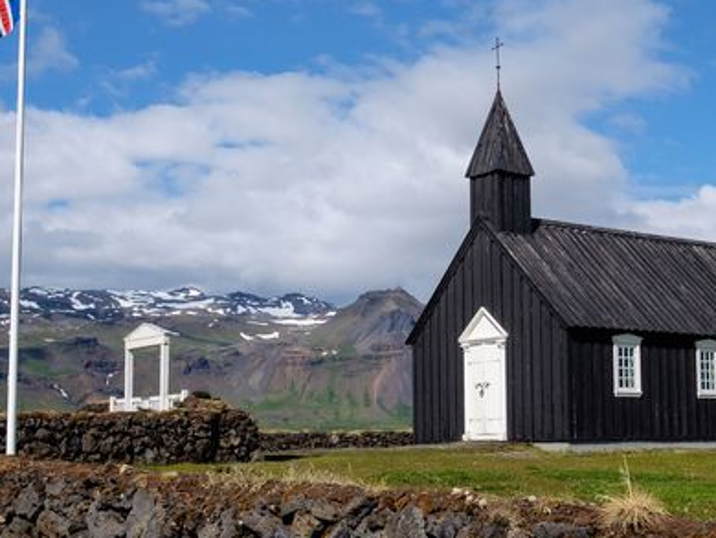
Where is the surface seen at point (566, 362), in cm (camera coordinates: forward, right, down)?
(3727, 650, 293)

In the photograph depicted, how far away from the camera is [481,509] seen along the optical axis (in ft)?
25.5

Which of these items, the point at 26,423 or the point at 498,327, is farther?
the point at 498,327

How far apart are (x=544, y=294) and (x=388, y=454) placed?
31.3 feet

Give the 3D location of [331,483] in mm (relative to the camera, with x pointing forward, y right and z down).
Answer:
(9661, -210, 1722)

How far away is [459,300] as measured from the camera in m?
41.4

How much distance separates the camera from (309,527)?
9.16 metres

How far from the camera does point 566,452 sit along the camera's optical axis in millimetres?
34062

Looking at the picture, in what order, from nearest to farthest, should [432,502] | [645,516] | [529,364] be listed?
[645,516] < [432,502] < [529,364]

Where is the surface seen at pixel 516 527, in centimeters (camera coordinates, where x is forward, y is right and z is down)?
(739, 98, 160)

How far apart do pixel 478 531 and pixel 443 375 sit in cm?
3431

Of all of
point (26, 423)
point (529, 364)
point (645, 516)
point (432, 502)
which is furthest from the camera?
point (529, 364)

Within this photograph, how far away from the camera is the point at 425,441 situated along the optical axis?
42.2 m

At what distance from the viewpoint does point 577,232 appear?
1706 inches

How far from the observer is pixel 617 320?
38.7 metres

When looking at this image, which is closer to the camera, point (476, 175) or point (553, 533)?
point (553, 533)

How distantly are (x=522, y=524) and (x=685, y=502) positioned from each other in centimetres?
660

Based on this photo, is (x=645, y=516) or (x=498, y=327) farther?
(x=498, y=327)

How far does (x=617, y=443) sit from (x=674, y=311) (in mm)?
5913

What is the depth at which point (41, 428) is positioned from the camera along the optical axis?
93.0 ft

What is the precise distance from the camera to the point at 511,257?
128ft

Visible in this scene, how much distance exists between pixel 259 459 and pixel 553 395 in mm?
10674

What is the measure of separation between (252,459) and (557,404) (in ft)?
35.0
